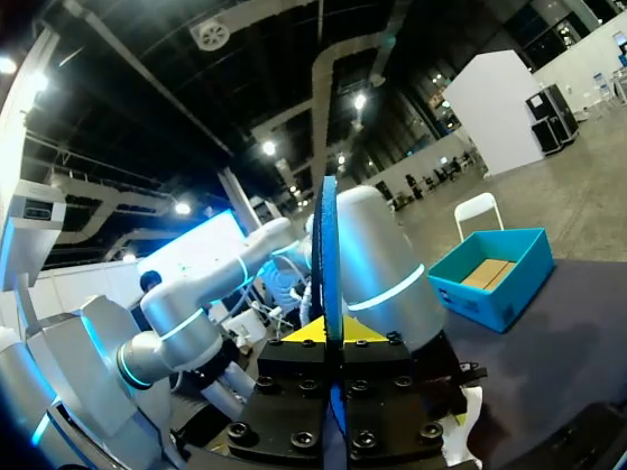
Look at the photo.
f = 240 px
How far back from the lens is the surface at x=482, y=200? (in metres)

Approximately 1.58 m.

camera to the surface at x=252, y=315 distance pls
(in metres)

Looks like 4.33 m.

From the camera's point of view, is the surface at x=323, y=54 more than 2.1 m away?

yes

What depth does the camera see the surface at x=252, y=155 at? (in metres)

Depth: 7.18 m.

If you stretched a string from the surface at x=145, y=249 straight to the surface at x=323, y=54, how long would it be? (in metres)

It comes to 7.40 m.

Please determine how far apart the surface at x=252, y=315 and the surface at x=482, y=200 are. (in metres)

My estimate is 4.21 m.

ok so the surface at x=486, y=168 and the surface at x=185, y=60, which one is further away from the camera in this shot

It's the surface at x=486, y=168.

